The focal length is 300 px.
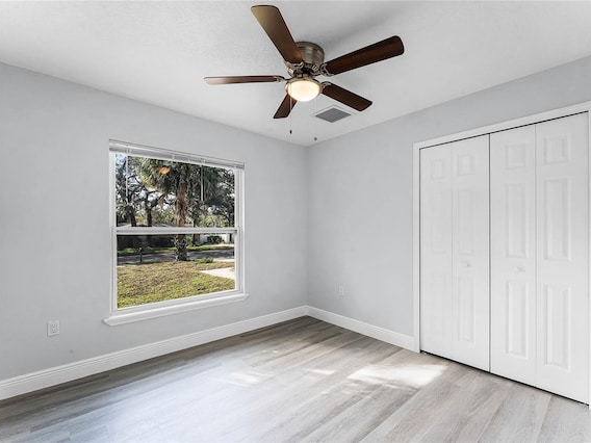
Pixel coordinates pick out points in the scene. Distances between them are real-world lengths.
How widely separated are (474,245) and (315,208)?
85.7 inches

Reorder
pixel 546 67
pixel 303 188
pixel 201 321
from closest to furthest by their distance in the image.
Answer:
pixel 546 67
pixel 201 321
pixel 303 188

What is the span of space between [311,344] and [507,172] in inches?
101

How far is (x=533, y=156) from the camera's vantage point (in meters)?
2.33

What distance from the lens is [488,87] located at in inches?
101

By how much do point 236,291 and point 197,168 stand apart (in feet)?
5.11

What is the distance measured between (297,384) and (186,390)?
2.91 ft

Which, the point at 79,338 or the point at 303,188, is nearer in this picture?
the point at 79,338

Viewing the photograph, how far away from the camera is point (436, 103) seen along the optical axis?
2.92 meters

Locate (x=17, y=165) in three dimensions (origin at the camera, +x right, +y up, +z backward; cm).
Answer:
(-216, 43, -245)

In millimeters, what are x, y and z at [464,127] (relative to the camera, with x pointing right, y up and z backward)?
(1584, 880, -2749)

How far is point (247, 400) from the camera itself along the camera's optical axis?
230cm

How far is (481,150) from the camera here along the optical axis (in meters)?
2.64

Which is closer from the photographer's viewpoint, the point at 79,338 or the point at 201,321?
the point at 79,338

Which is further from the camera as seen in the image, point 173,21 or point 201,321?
point 201,321

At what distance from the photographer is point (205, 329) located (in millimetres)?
3445

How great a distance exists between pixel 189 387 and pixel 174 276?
1.23 meters

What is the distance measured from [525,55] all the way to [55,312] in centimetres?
415

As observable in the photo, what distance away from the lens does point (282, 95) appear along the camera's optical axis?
2829mm

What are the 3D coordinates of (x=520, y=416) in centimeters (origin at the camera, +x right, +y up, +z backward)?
(155, -134, -200)

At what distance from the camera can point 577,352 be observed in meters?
2.10

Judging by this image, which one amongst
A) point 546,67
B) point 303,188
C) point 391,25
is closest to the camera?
point 391,25

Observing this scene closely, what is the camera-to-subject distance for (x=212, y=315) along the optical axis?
138 inches
